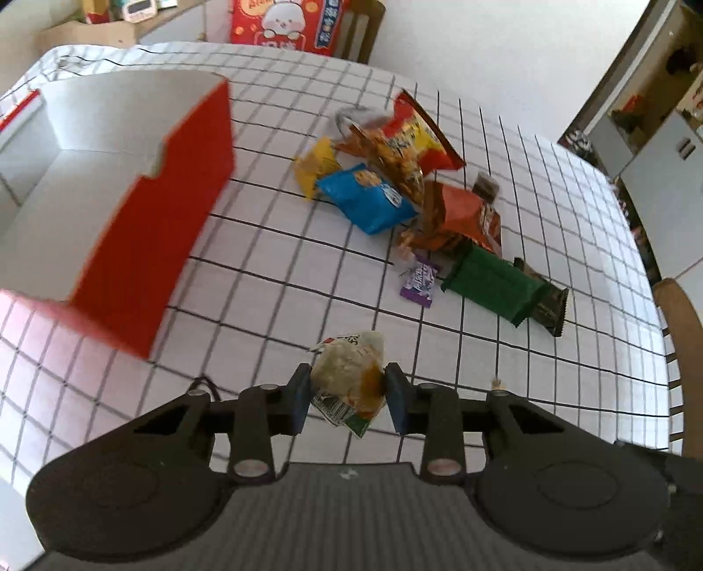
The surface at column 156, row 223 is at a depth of 0.187 m.
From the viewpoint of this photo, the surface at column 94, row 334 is 0.172 m away.
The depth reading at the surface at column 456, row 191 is 0.278 m.
